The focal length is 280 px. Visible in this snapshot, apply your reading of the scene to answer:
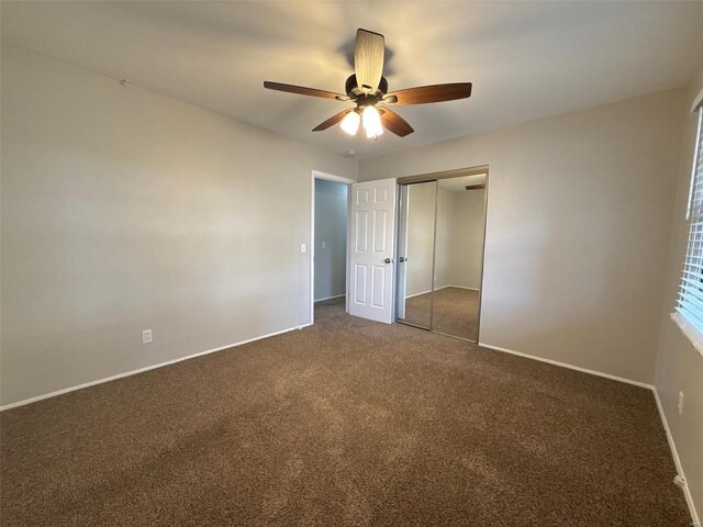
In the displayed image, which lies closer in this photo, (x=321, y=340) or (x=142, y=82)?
(x=142, y=82)

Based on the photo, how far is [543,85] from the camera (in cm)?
223

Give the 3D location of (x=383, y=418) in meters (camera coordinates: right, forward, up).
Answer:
(0.23, 1.98, -1.10)

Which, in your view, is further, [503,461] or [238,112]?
[238,112]

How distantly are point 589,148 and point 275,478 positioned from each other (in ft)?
11.8

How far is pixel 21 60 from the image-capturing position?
1.93 m

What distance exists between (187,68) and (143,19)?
47cm

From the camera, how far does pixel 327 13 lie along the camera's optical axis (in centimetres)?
154

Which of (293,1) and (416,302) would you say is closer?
(293,1)

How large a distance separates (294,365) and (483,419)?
5.58ft

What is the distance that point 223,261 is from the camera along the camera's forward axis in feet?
10.1

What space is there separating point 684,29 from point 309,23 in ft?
7.06

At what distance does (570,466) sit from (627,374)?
1551mm

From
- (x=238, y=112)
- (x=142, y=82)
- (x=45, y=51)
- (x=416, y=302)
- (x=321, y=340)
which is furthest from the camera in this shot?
(x=416, y=302)

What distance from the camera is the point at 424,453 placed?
1.66 meters

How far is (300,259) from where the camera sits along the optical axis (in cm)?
384

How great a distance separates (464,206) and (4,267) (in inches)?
270

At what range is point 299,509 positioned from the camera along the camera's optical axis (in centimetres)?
132

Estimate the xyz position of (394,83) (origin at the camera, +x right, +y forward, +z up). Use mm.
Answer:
(349, 2256, 1446)

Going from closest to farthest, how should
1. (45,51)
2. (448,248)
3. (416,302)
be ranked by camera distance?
1. (45,51)
2. (416,302)
3. (448,248)

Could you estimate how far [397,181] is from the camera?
4020 mm

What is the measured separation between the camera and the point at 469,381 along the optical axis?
252 cm

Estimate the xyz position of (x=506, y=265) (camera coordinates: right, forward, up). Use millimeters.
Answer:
(1742, 3139, -18)
